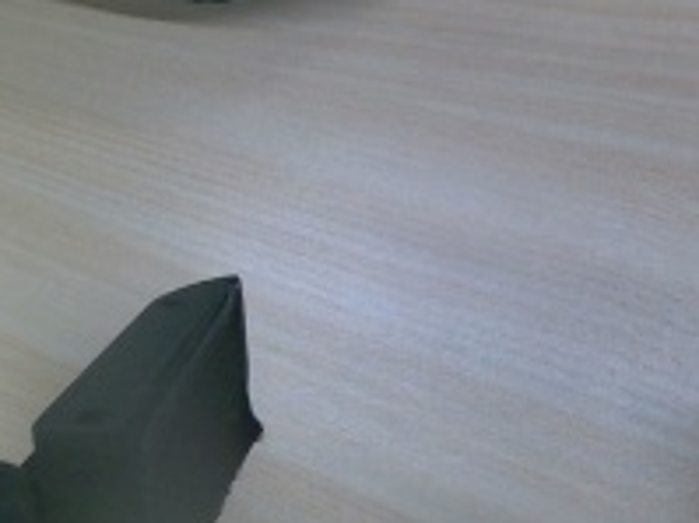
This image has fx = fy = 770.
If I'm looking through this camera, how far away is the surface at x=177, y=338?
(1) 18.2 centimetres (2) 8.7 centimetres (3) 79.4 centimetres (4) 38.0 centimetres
2
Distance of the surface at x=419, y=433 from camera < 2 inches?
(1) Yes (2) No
2
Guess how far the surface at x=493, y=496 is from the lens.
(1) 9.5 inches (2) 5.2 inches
2
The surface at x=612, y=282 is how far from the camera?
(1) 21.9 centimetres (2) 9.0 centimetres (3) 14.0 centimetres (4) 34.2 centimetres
3
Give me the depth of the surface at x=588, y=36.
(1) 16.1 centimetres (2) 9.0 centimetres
1
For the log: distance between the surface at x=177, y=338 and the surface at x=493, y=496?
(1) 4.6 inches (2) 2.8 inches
2
